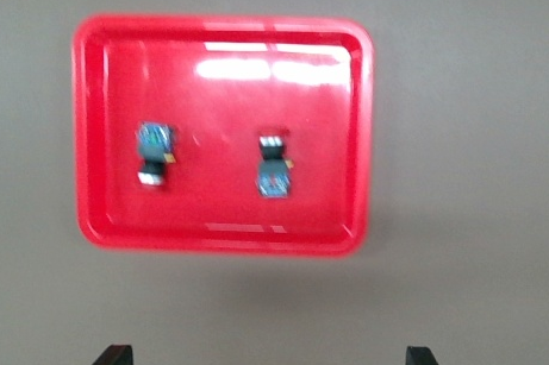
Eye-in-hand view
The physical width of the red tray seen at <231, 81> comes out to 33 centimetres.
